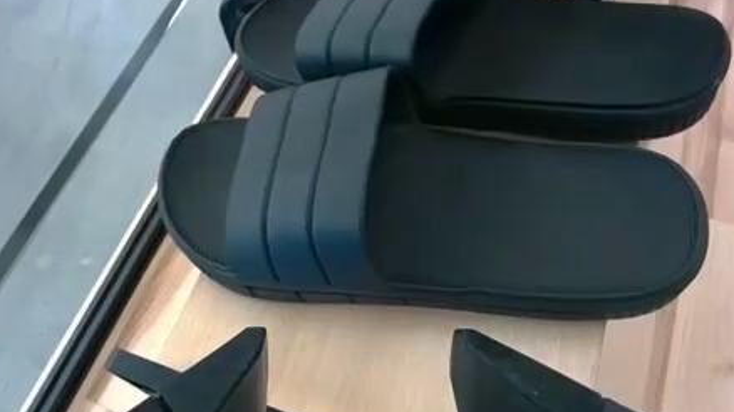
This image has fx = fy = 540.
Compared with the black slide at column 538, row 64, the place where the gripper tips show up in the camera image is lower.
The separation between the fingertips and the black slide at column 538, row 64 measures 24 centimetres.
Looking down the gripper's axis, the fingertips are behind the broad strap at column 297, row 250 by 14 centimetres.
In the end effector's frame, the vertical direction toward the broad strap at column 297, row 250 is down.
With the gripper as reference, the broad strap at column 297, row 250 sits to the left.
